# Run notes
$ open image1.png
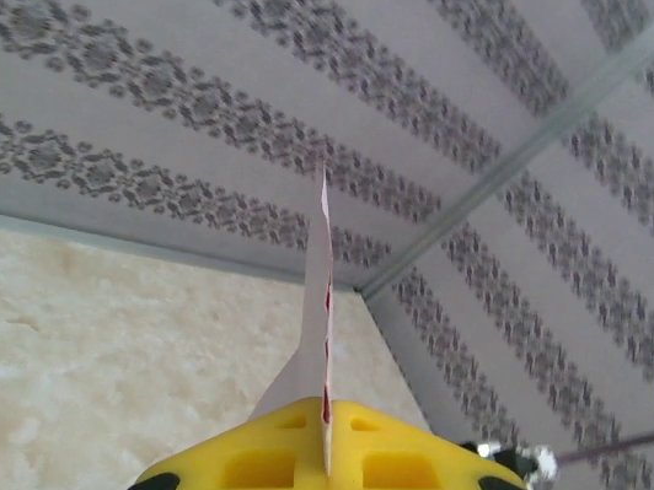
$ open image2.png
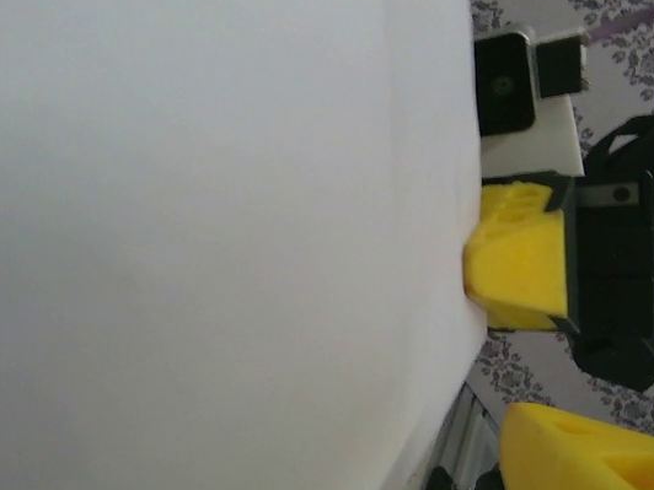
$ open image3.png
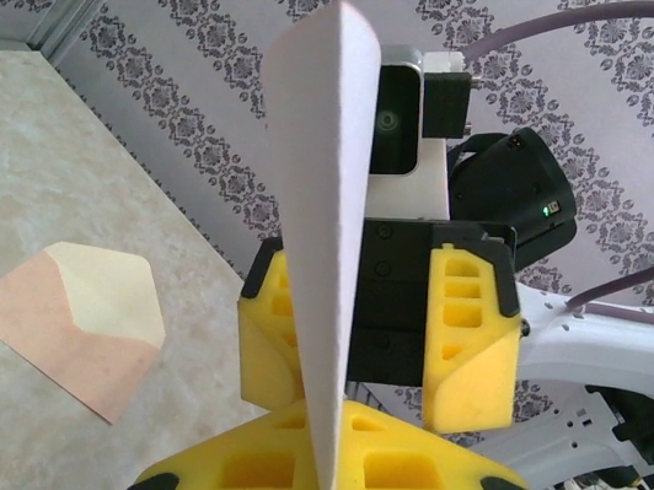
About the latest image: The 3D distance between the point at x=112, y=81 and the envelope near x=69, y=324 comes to 18.1in.
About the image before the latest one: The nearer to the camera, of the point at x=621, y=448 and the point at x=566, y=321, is the point at x=621, y=448.
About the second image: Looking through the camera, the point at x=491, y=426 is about 31.5in away.
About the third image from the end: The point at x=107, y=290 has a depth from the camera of 21.2in.
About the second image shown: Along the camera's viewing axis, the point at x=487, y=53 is 7.9in out.
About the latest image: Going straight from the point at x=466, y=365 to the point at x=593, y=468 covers 15.8in.
